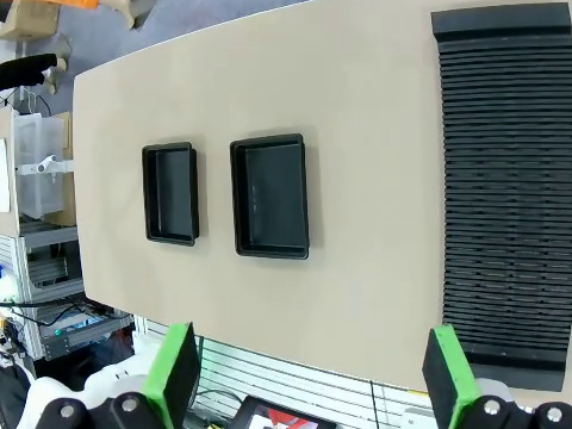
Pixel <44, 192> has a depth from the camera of 77 inches.
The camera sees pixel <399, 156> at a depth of 23 inches.
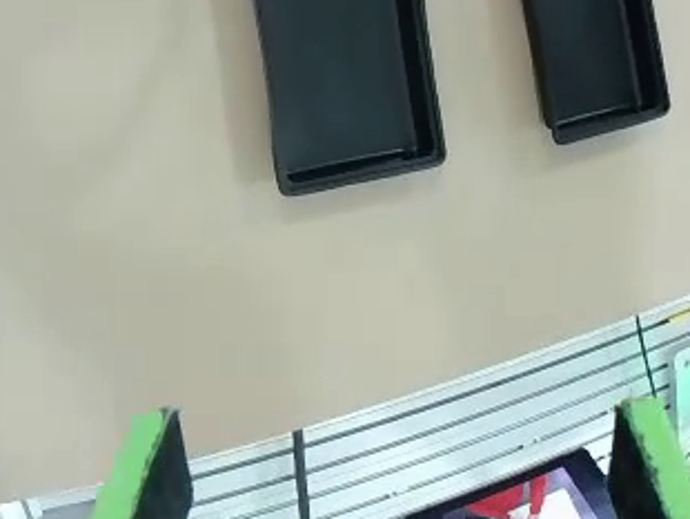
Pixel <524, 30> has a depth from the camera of 26 inches.
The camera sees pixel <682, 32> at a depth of 29 inches.
